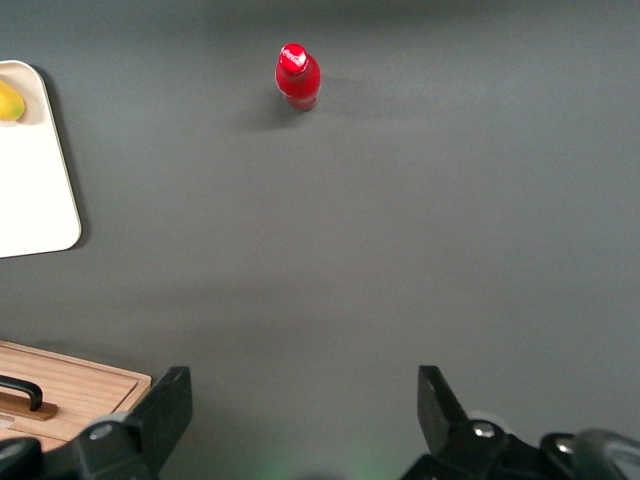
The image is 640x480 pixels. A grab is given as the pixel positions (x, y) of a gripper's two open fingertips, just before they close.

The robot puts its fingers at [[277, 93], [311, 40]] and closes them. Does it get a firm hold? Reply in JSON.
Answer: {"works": true}

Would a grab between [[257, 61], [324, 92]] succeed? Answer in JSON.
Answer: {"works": true}

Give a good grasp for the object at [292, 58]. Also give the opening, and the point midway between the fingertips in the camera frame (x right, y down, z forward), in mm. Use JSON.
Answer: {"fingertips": [[268, 89], [326, 58]], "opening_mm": 68, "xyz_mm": [-28, -173, 397]}

